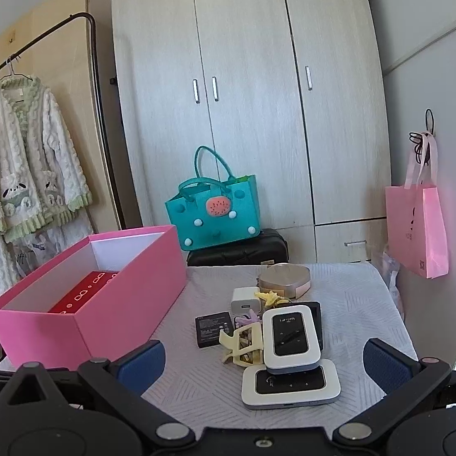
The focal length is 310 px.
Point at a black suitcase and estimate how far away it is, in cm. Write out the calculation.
Pixel: (267, 248)
Edge pixels: (190, 252), (287, 244)
Apparent span = √((287 - 190)² + (252 - 244)²) = 97 px
True span ≈ 34.9 cm
Distance from the camera = focal length · true span / apparent span = 310 · 34.9 / 97 = 111.5 cm
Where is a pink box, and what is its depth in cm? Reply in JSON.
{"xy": [123, 315], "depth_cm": 33.9}
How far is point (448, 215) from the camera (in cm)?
76.3
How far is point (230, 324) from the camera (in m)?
0.405
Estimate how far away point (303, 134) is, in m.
1.105
